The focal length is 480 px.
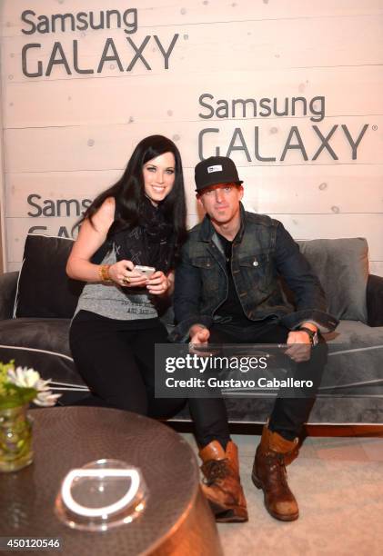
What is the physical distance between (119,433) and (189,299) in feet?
2.95

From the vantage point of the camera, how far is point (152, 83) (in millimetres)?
2779

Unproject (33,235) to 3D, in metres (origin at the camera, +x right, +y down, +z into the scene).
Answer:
(-0.88, -0.23, 2.67)

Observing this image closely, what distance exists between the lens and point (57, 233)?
2.99 meters

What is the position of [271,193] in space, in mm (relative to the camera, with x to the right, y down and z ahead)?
(462, -486, 2793)

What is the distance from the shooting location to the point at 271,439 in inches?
68.1

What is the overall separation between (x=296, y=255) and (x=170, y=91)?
1.36m

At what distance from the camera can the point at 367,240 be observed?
9.09ft

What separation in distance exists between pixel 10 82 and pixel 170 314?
5.68ft

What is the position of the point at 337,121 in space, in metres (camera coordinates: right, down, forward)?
(0.81, -0.87, 2.68)

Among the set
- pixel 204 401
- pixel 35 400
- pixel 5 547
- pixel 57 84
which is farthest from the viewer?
pixel 57 84

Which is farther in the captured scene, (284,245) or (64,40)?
(64,40)

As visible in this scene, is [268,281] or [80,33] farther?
[80,33]

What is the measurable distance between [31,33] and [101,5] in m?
0.45

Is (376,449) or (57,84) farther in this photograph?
(57,84)

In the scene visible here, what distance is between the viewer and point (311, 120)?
2693 mm

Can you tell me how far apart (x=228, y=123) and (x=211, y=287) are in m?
1.16

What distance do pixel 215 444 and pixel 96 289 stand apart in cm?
74

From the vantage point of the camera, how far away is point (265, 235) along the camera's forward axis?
6.64 feet

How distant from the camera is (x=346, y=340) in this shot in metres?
2.03

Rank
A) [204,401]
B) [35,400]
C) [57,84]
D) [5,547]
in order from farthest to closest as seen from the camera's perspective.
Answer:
1. [57,84]
2. [204,401]
3. [35,400]
4. [5,547]

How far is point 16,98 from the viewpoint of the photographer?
9.52 ft

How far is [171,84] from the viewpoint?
2.77 m
